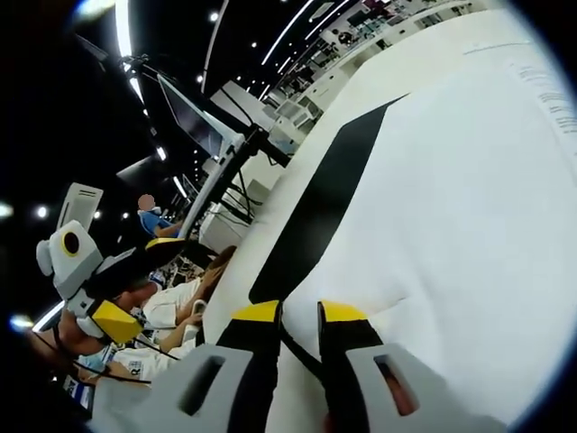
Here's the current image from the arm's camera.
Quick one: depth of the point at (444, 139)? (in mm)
104 mm
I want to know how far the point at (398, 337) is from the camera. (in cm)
6.8 cm
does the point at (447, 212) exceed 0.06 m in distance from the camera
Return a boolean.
true
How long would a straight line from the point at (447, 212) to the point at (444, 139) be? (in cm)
7.0 cm
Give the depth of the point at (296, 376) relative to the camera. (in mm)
101 mm
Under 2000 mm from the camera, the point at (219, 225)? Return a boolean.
true
